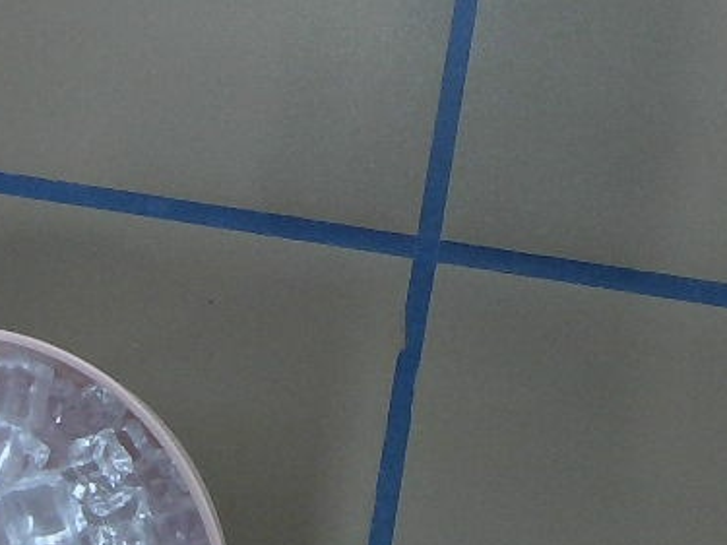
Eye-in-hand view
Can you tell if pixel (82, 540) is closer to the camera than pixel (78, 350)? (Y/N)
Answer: Y
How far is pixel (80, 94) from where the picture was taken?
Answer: The camera is 404 millimeters from pixel (80, 94).
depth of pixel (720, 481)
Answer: Pixel (720, 481) sits about 383 millimeters away.
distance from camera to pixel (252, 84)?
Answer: The camera is 401 millimeters from pixel (252, 84).
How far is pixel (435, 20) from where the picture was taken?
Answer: Its depth is about 400 millimeters.
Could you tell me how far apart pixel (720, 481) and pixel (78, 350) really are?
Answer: Estimated: 279 millimeters.
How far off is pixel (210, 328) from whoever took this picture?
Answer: It's roughly 394 millimeters from the lens.
